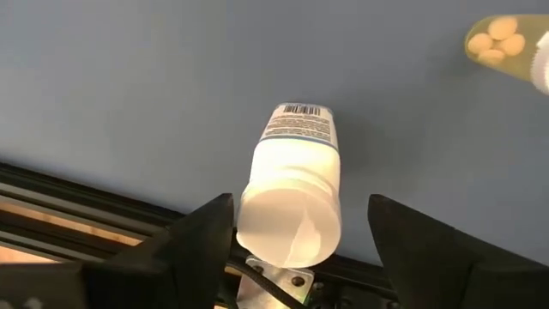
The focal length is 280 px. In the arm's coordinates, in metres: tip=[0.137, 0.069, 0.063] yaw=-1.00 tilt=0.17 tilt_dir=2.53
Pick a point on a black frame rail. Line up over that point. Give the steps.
Black frame rail: at (104, 215)
Spot straight below the gripper: (302, 205)
Gap right in the image ≈ -0.157 m
Gap up in the image ≈ -0.065 m
Image right, in the arm's axes = (cos(yaw), sin(yaw)) = (cos(-1.00), sin(-1.00)) = (0.540, -0.841)
Image up, in the arm's axes = (-sin(yaw), cos(yaw)) = (0.841, 0.540)
Move = gap right × image right + gap up × image up = -0.157 × (0.540, -0.841) + (-0.065) × (0.841, 0.540) = (-0.139, 0.097) m
Target = tip + move = (0.137, 0.069) + (-0.139, 0.097) = (-0.002, 0.166) m
Length of the move = √((-0.139)² + 0.097²) = 0.169 m
Lined up to begin with (within 0.02 m)? 0.169 ≥ 0.02, so no
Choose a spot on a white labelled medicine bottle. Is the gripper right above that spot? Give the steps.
White labelled medicine bottle: at (292, 193)
Spot straight below the gripper: (302, 205)
Gap right in the image ≈ -0.003 m
Gap up in the image ≈ 0.012 m
Image right, in the arm's axes = (cos(yaw), sin(yaw)) = (cos(-1.00), sin(-1.00)) = (0.540, -0.841)
Image up, in the arm's axes = (-sin(yaw), cos(yaw)) = (0.841, 0.540)
Move = gap right × image right + gap up × image up = -0.003 × (0.540, -0.841) + 0.012 × (0.841, 0.540) = (0.008, 0.009) m
Target = tip + move = (0.137, 0.069) + (0.008, 0.009) = (0.145, 0.078) m
Length of the move = √(0.008² + 0.009²) = 0.012 m
Lined up (within 0.02 m)? 0.012 < 0.02, so yes
